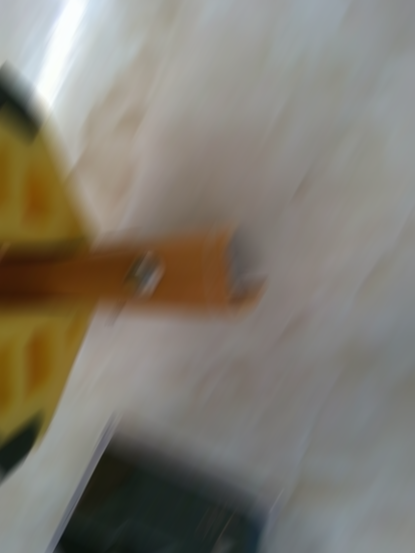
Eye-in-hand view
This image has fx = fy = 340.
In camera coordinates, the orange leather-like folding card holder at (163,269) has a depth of 2.5 inches.
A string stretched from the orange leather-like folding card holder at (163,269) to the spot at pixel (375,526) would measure 8.4 inches.
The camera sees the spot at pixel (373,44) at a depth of 4.3 inches.
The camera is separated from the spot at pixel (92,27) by 4.7 inches.
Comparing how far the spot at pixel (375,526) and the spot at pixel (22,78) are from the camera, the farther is the spot at pixel (375,526).
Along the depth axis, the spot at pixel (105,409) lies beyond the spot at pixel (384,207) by 2.3 inches.
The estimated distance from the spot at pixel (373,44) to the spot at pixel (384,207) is 2.1 inches.
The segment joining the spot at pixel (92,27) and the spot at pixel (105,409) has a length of 6.8 inches.
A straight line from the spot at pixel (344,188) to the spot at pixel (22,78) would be 5.1 inches long.
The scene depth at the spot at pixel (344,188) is 5.0 inches.
